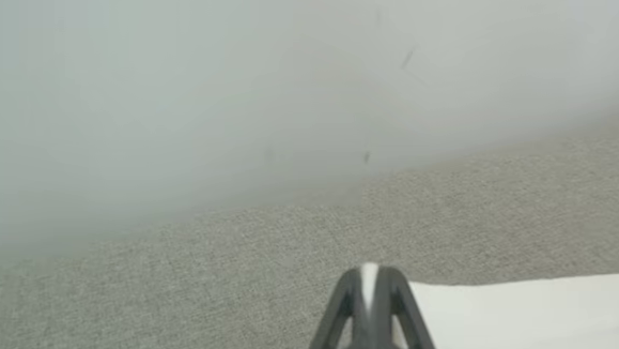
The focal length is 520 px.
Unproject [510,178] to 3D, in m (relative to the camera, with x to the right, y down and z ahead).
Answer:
(0.112, 0.001, 0.283)

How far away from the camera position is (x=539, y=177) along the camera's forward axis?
11.25 inches

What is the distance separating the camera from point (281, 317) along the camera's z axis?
184 mm

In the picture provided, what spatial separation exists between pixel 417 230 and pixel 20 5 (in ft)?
0.794

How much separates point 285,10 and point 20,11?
15.7 centimetres

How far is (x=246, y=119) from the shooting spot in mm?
401

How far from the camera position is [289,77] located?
40.0 cm

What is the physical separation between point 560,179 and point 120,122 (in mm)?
279

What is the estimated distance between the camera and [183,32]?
0.353 m

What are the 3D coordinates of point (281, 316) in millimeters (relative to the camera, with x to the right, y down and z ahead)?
(-10, 52, 185)

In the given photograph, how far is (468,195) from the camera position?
26.3 cm

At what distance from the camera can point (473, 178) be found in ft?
0.918

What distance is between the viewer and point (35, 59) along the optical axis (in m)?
0.320

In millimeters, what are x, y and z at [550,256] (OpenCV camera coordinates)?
(112, 37, 227)

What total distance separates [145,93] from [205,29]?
0.187 feet

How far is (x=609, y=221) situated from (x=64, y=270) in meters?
0.256

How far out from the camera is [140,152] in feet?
1.235

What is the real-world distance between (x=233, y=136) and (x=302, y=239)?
0.644 ft
